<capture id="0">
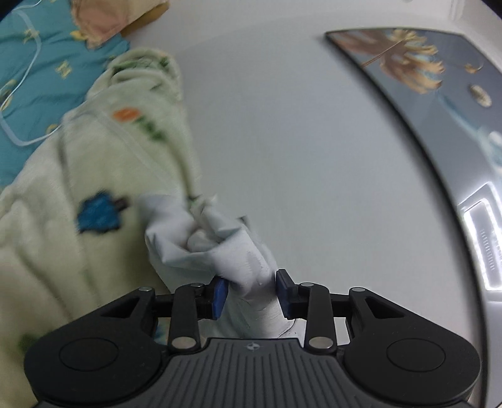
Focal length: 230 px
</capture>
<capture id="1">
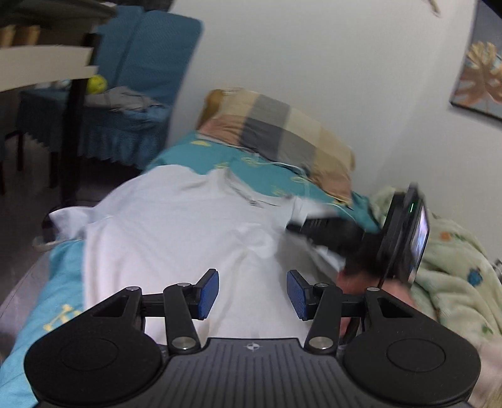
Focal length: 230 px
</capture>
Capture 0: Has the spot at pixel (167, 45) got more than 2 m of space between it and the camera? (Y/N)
N

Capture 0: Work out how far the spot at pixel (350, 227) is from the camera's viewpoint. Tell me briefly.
Estimated at 0.528 m.

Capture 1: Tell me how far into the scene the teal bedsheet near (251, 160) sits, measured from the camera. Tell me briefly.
It's 0.825 m away.

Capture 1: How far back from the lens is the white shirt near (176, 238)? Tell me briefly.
Close to 0.335 m.

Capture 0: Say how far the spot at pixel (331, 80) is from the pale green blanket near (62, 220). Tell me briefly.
It's about 0.849 m.

